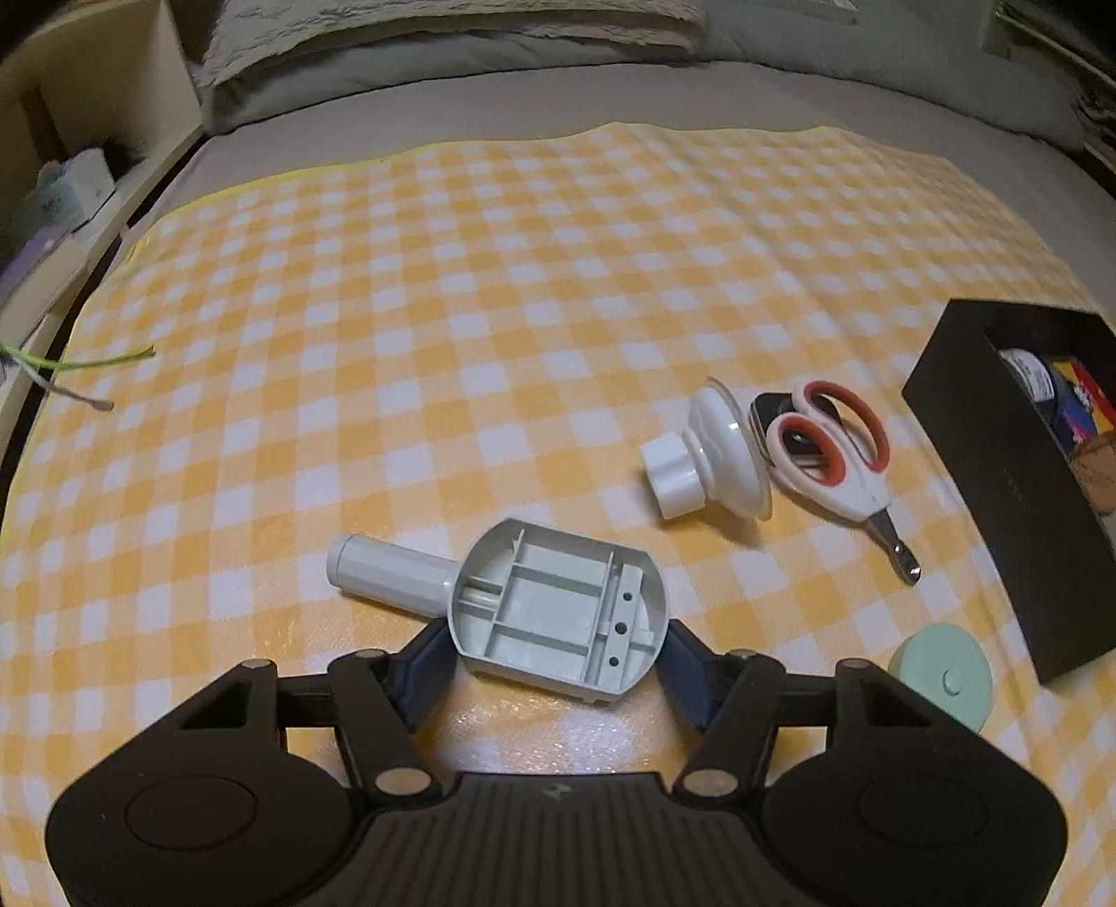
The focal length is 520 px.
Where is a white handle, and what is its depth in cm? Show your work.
Location: (412, 580)
Endpoints: (382, 602), (398, 545)
Size in the image = sqrt((398 - 382)**2 + (602 - 545)**2) = 59 px
Actual size ~ 1.9 cm
Depth = focal length * actual size / size in the image = 520 * 1.9 / 59 = 16.7 cm
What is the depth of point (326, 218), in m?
0.31
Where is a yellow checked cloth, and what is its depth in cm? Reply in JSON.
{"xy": [416, 347], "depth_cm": 24.0}
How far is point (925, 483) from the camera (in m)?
0.20
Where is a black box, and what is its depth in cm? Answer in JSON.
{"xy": [985, 426], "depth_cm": 17.0}
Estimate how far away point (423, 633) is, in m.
0.12
